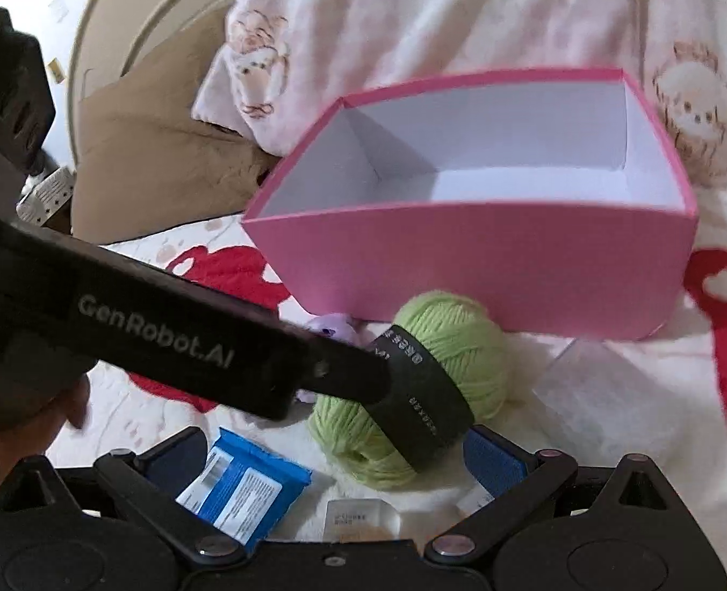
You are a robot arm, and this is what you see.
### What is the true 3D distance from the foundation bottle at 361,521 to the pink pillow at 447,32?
43.2 cm

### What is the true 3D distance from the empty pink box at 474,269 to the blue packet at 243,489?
20.9 cm

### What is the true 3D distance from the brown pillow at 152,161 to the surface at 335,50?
37.1 cm

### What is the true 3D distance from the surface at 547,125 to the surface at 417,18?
17.0 cm

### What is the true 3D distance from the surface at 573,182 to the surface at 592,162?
3.6 cm

